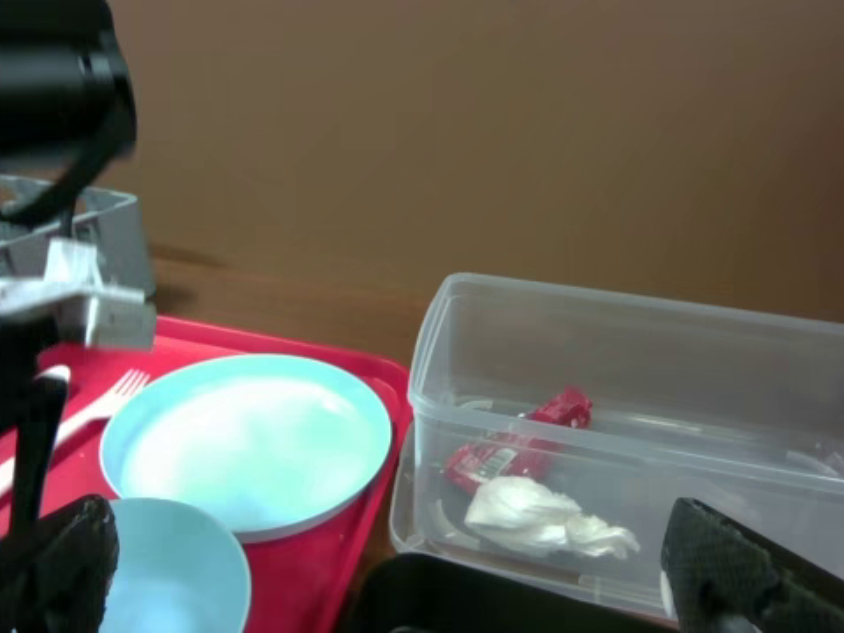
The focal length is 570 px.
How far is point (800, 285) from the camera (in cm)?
54.3
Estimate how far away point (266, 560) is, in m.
0.307
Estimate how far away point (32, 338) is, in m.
0.201
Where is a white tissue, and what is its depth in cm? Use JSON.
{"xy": [523, 516], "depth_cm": 29.5}
